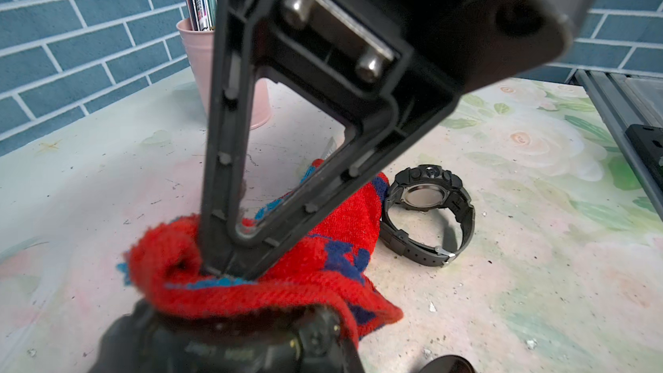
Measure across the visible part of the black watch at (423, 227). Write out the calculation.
Real size ≈ 7.4 cm
Edge pixels: (410, 258), (449, 170)
Size in the image = √((449 - 410)² + (258 - 170)²) = 96 px
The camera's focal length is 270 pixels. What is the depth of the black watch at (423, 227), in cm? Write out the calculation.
Depth = focal length × real size / size in the image = 270 × 7.4 / 96 = 20.8 cm
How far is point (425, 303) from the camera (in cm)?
19.4
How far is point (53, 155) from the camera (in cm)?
32.6
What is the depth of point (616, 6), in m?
0.429
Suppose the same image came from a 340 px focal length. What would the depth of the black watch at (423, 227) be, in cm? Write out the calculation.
Depth = focal length × real size / size in the image = 340 × 7.4 / 96 = 26.2 cm
